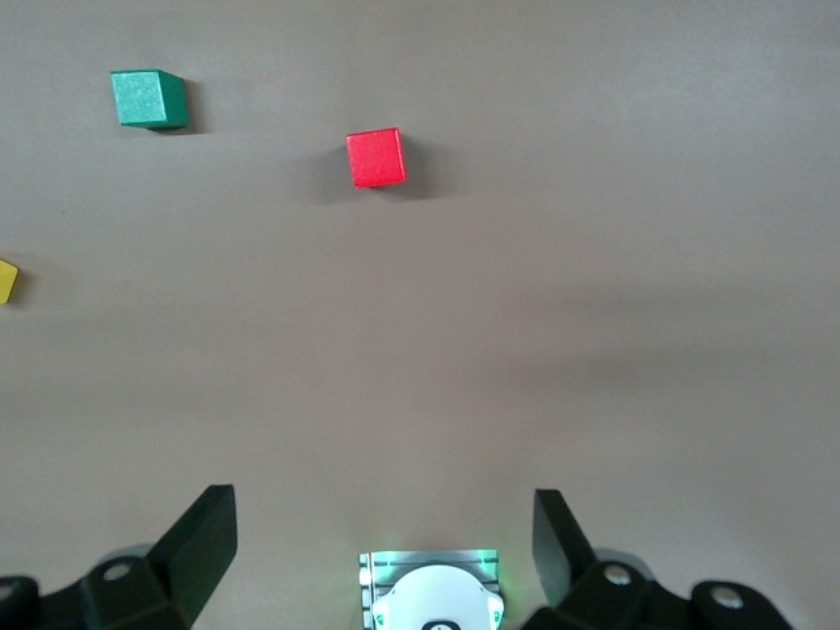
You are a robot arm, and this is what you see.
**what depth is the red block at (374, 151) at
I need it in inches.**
18.7 inches.

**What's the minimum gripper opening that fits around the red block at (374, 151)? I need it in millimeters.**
51 millimeters.

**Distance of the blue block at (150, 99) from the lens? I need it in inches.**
19.6 inches.

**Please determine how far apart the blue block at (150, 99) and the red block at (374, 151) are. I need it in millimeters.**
233 millimeters.

